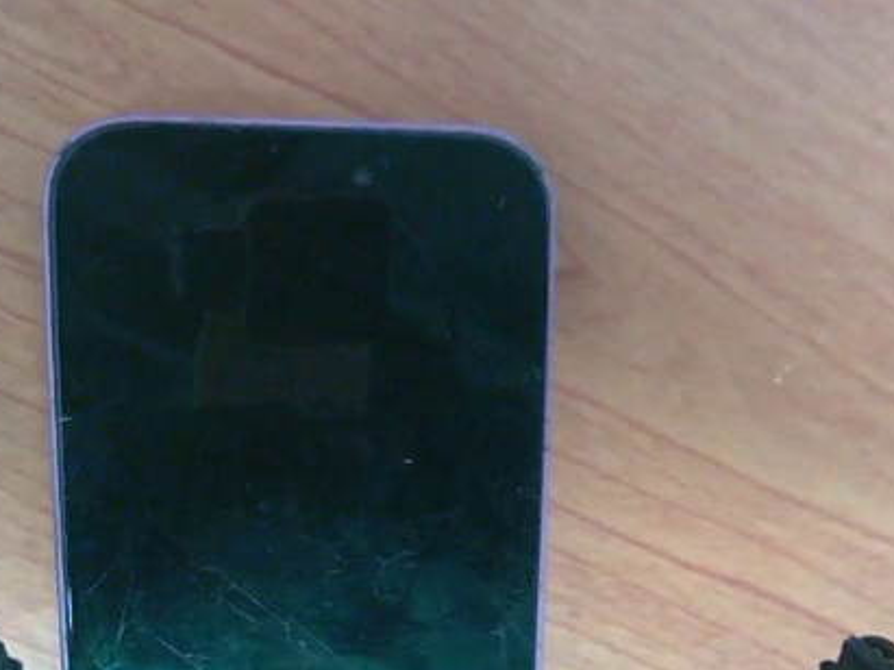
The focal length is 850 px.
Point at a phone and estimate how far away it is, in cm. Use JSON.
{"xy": [301, 312], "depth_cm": 12.4}
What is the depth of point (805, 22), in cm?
13.8
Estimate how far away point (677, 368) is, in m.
0.141
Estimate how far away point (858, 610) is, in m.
0.150
